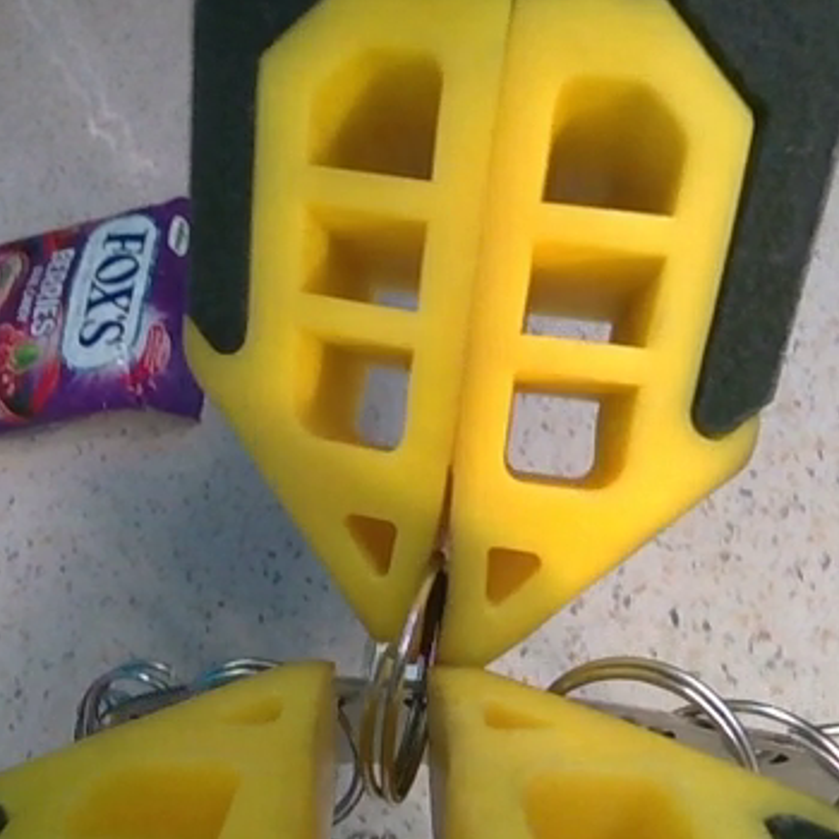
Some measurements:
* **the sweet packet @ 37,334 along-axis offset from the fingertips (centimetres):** 29
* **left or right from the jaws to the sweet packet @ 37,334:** left
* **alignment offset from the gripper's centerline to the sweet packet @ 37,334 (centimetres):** left by 15; down by 9
